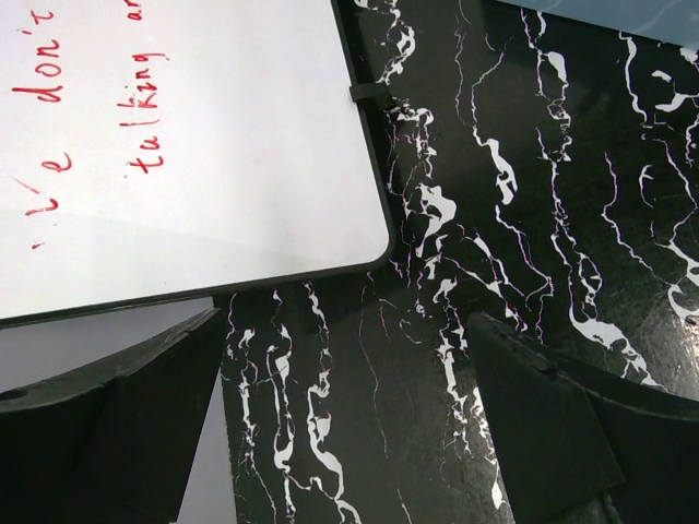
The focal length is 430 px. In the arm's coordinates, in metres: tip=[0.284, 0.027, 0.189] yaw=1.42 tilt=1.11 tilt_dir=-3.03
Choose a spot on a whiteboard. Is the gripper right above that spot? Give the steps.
Whiteboard: at (234, 179)
Going straight down, the gripper lands at: (463, 334)
Offset right in the picture ≈ -0.137 m
Offset up in the picture ≈ 0.107 m
Picture right, in the arm's axes = (cos(yaw), sin(yaw)) = (cos(1.42), sin(1.42)) = (0.150, 0.989)
Picture up, in the arm's axes = (-sin(yaw), cos(yaw)) = (-0.989, 0.150)
Move = offset right × picture right + offset up × picture up = -0.137 × (0.150, 0.989) + 0.107 × (-0.989, 0.150) = (-0.126, -0.119) m
Goal = tip + move = (0.284, 0.027) + (-0.126, -0.119) = (0.158, -0.092) m
Length of the move = √((-0.126)² + (-0.119)²) = 0.173 m
Lined up (within 0.02 m)? 0.173 ≥ 0.02, so no
